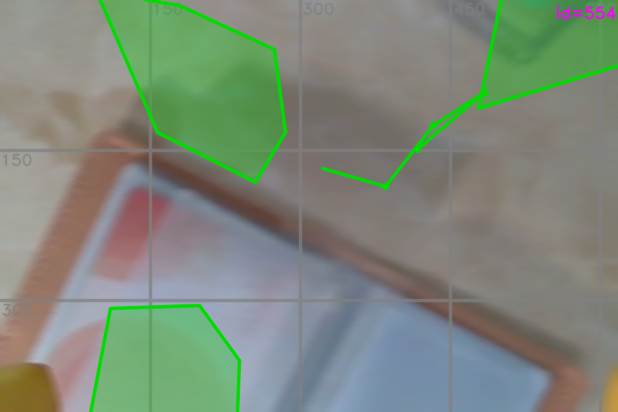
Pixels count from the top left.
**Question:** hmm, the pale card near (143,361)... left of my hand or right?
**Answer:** left

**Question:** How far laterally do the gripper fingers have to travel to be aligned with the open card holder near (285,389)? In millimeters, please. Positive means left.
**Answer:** 12

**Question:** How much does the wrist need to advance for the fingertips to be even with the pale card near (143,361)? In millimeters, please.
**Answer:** 51

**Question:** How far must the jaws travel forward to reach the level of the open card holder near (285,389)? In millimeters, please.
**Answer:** 48

